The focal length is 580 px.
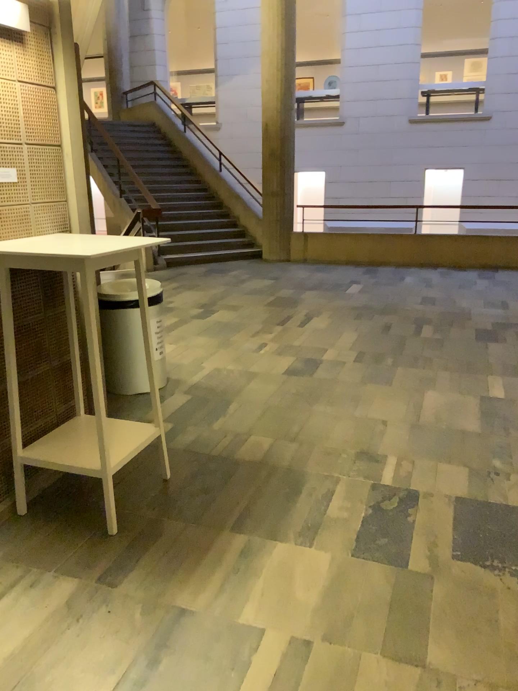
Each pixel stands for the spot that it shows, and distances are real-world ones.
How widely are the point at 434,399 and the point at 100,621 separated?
2.54 meters

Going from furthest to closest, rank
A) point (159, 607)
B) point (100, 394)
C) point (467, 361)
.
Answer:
point (467, 361) > point (100, 394) > point (159, 607)

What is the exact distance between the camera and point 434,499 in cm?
261

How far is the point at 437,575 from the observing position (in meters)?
2.13

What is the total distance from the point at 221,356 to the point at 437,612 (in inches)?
119

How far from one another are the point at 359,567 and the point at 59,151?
7.36ft

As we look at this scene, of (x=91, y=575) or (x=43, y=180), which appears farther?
(x=43, y=180)

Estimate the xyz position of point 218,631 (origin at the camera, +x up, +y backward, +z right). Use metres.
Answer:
(-0.96, -1.87, -0.13)

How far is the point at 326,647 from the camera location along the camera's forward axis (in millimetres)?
1803

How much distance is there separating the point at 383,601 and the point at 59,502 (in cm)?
148

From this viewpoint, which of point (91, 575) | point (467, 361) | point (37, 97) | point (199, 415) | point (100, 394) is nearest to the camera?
point (91, 575)

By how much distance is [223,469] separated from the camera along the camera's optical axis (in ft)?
9.60

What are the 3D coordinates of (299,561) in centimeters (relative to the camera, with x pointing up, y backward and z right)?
(-86, -221, 16)

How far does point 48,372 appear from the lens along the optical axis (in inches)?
105

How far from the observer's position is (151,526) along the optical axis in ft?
8.05

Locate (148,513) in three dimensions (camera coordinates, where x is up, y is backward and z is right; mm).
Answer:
(-777, -2555, -487)

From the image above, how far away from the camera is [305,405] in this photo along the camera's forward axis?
3740mm

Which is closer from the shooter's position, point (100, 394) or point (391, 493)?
point (100, 394)

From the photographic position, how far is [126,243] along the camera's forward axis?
8.10ft

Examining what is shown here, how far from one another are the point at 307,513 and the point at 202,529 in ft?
1.53

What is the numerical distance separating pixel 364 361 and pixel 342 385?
0.56 metres

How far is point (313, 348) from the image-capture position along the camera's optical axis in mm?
4918

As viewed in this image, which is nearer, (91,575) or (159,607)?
(159,607)
